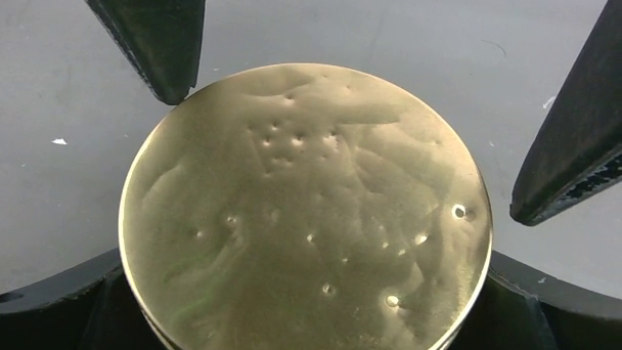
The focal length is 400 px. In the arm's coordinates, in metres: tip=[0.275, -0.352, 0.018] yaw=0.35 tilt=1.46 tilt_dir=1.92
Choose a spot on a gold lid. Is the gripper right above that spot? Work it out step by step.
Gold lid: at (307, 222)
Going straight down, the gripper lands at: (302, 224)
Gap right in the picture ≈ 0.001 m
Gap up in the picture ≈ -0.030 m
Picture right, in the arm's axes = (cos(yaw), sin(yaw)) = (cos(0.35), sin(0.35)) = (0.939, 0.343)
Picture up, in the arm's axes = (-sin(yaw), cos(yaw)) = (-0.343, 0.939)
Move = gap right × picture right + gap up × picture up = 0.001 × (0.939, 0.343) + (-0.030) × (-0.343, 0.939) = (0.011, -0.028) m
Target = tip + move = (0.275, -0.352) + (0.011, -0.028) = (0.286, -0.380) m
Length of the move = √(0.011² + (-0.028)²) = 0.030 m
Lined up (within 0.02 m)? 0.030 ≥ 0.02, so no
